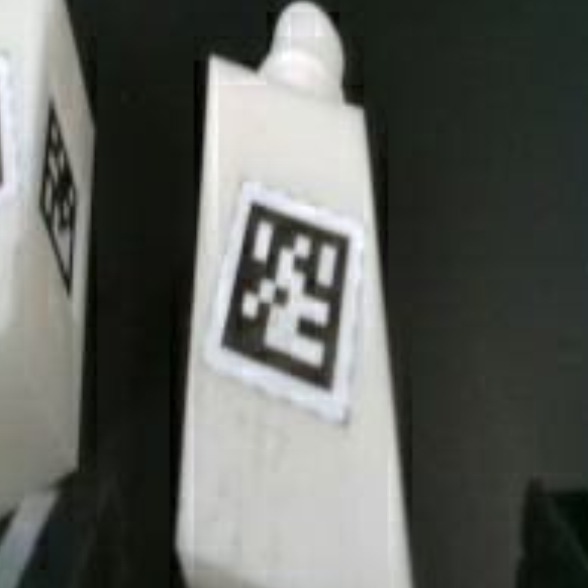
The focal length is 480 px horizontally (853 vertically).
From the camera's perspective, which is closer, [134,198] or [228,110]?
[228,110]

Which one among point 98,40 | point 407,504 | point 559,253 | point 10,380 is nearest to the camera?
point 10,380

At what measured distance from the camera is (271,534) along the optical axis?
7.2 centimetres

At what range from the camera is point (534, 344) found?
127 mm

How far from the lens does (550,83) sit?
163 mm

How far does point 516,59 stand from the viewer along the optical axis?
16.6 centimetres

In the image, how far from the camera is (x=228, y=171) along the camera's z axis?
0.097m

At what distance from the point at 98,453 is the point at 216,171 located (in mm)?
48

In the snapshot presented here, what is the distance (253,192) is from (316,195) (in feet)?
0.042

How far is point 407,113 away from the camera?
155mm

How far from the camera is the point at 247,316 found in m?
0.085

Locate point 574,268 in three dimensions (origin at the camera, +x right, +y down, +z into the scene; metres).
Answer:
(0.080, -0.004, 0.136)

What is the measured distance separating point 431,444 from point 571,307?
4.9 centimetres

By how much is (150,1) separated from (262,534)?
0.132m

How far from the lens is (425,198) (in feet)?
0.469

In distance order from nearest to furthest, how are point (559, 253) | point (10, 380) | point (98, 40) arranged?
point (10, 380) → point (559, 253) → point (98, 40)

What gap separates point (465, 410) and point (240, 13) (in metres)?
0.106

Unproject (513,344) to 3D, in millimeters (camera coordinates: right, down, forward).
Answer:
(58, 7, 127)

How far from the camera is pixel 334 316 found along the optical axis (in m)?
0.086

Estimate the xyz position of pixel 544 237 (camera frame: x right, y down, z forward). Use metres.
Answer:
(0.073, -0.009, 0.140)

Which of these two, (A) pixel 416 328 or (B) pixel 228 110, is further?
(A) pixel 416 328

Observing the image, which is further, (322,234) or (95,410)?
(95,410)

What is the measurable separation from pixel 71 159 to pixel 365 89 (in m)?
0.090
